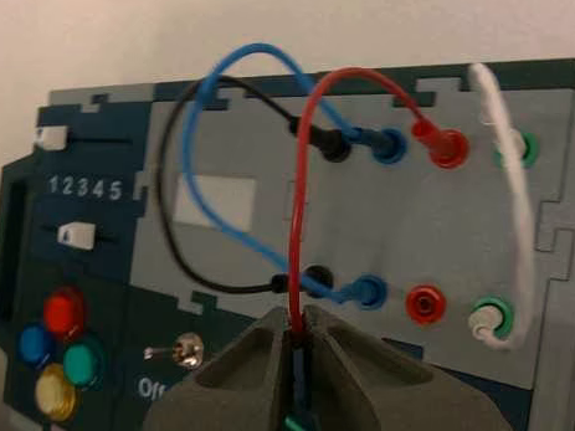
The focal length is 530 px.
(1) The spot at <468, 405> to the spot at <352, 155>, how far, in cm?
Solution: 15.7 centimetres
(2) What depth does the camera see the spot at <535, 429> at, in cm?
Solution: 17.1 centimetres
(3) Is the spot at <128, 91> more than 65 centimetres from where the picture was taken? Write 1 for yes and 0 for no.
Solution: 0
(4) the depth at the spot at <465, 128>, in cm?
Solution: 19.2 centimetres
